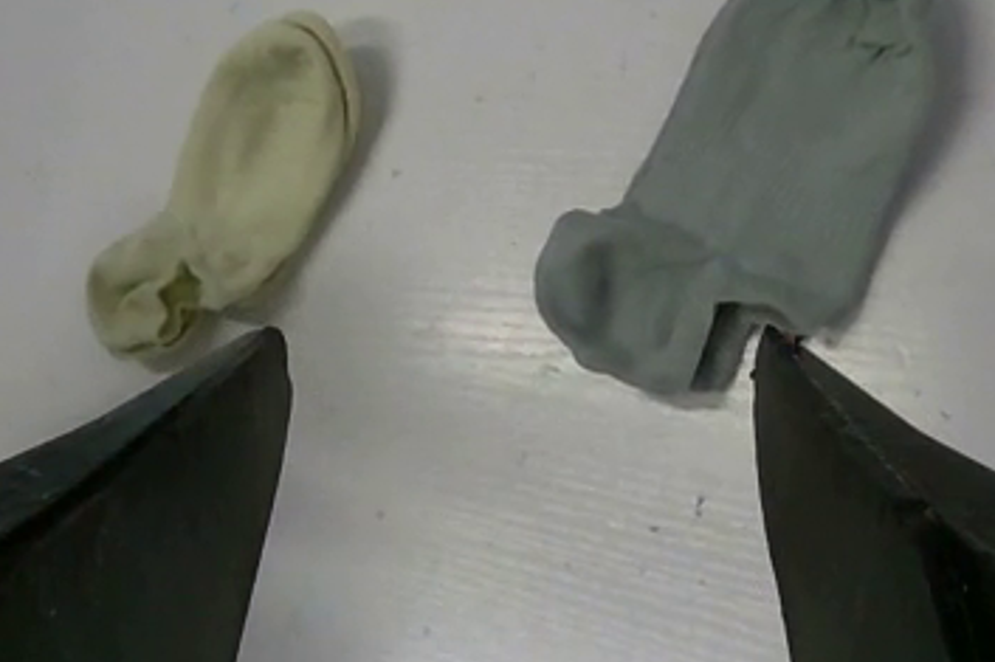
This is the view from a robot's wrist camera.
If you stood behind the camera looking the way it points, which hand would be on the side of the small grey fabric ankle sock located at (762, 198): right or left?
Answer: right
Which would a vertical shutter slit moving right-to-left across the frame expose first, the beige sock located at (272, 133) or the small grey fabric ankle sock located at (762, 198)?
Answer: the small grey fabric ankle sock
